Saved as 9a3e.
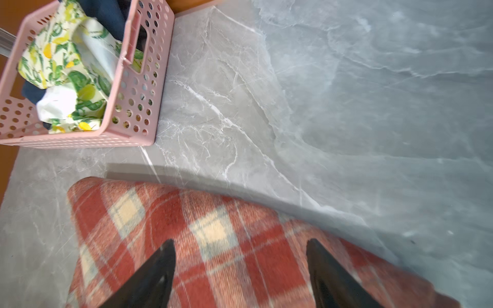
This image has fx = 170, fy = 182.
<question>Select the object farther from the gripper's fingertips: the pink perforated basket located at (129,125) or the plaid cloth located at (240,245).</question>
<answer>the pink perforated basket</answer>
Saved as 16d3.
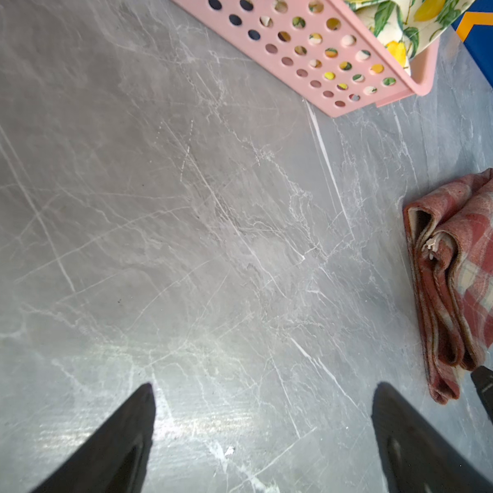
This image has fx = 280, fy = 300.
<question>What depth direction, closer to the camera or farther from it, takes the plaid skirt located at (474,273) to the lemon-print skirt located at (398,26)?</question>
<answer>closer</answer>
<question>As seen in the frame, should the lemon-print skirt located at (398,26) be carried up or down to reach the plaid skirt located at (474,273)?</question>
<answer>down</answer>
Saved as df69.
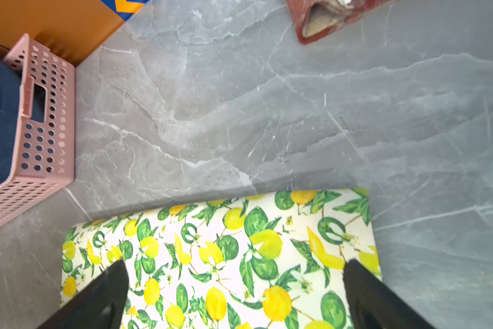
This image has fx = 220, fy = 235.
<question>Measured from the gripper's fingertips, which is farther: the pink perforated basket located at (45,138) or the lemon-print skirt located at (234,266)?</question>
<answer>the pink perforated basket</answer>
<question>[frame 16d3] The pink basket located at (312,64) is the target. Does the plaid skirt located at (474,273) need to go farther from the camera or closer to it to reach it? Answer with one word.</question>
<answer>closer</answer>
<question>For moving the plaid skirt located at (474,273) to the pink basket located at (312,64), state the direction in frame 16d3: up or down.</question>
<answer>up</answer>
